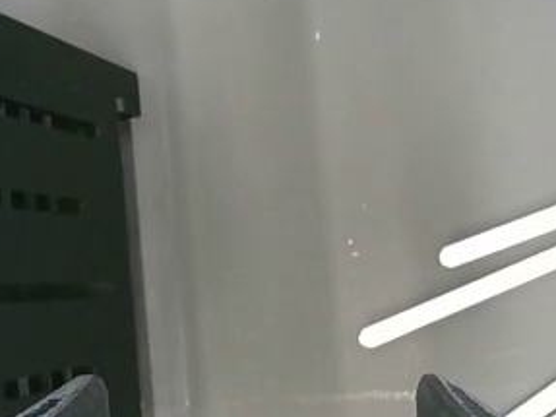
The distance from the camera to the spot at pixel (66, 26) comes out to 14.1 inches.
The 3D distance between the spot at pixel (144, 68) and the spot at pixel (152, 231) comes to 2.8 inches.
In this image, the depth of the spot at pixel (142, 92) is roughly 13.4 inches.
The range from the camera to the spot at pixel (150, 208) is 13.2 inches.
Looking through the camera, the spot at pixel (152, 231) is about 13.2 inches away.
